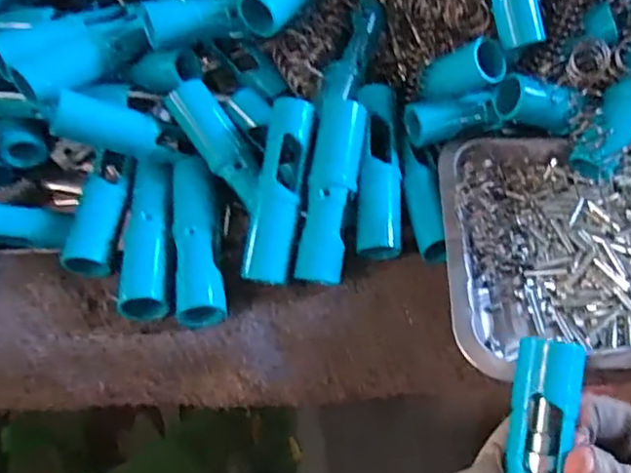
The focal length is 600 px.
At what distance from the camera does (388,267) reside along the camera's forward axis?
1.320 feet

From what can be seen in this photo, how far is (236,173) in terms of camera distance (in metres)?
0.425

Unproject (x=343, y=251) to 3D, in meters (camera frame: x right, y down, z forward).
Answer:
(0.019, 0.010, 0.390)

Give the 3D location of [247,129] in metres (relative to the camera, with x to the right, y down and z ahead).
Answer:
(-0.045, -0.074, 0.437)

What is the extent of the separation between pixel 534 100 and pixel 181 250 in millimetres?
248

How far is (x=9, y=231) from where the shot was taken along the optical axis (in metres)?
0.454

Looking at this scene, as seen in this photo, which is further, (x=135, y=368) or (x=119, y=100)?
(x=119, y=100)

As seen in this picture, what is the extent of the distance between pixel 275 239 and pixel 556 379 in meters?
0.203

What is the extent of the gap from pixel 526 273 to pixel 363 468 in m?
0.648

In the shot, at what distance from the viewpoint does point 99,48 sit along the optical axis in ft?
1.416

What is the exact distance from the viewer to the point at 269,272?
38.8cm

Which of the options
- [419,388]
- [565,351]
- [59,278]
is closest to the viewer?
[565,351]

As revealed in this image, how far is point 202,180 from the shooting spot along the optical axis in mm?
433

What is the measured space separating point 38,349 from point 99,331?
35mm

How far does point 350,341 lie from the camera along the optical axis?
1.291ft

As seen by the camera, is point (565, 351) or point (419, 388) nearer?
point (565, 351)

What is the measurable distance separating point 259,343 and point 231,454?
399 millimetres

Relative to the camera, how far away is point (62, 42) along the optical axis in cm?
42.1

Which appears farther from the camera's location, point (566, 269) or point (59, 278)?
point (59, 278)

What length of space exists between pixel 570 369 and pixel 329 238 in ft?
0.599

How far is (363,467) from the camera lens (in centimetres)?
92.9

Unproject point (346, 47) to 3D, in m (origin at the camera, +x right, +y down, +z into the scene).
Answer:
(0.024, -0.137, 0.445)

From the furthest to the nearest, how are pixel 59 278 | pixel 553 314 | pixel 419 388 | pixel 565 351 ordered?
1. pixel 59 278
2. pixel 419 388
3. pixel 553 314
4. pixel 565 351
